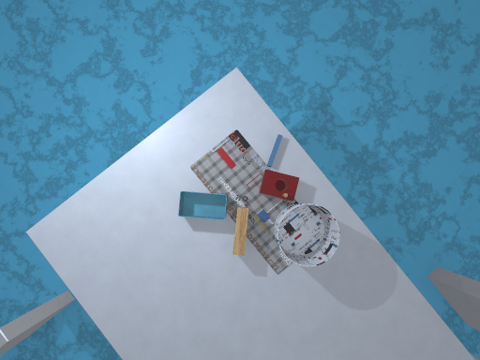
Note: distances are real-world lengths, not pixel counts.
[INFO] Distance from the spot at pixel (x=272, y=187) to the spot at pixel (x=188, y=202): 31.9 centimeters
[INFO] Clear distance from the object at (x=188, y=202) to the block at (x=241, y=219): 4.0 centimeters
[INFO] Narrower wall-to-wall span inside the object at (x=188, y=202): 8.6 centimeters
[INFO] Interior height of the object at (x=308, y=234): 14.3 centimeters
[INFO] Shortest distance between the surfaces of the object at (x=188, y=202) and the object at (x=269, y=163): 18.7 centimeters
